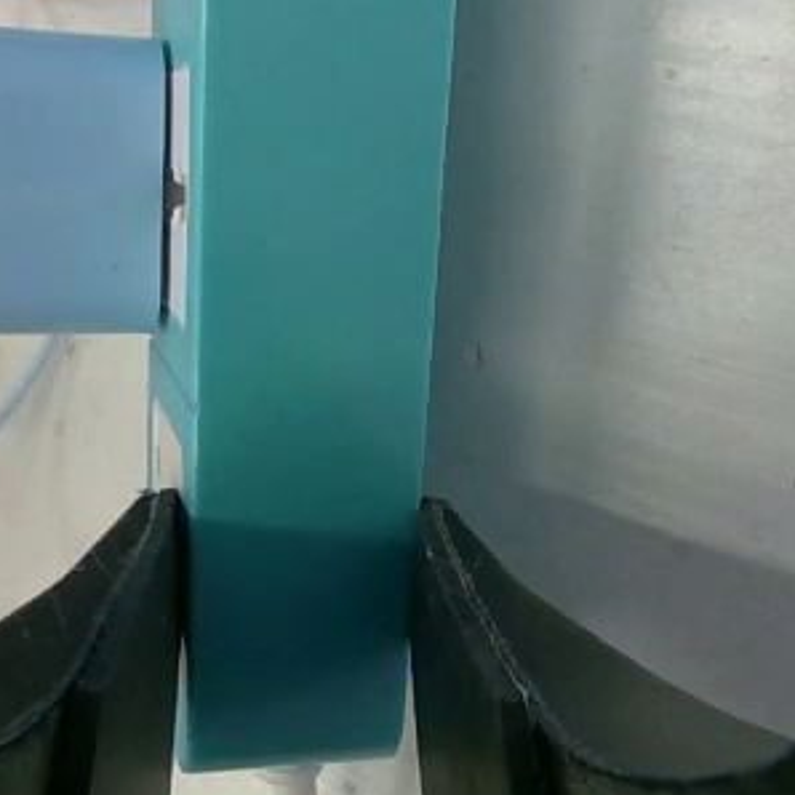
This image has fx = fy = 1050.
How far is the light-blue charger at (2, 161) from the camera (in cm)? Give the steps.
True size: about 4.0 cm
Edges: (2, 30), (2, 332)
Size in the image = 332 - 30 = 302 px
Depth = focal length * true size / size in the image = 1050 * 4.0 / 302 = 13.9 cm
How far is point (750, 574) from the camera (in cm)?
14.1
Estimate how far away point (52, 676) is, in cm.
8.3
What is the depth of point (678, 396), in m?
0.145
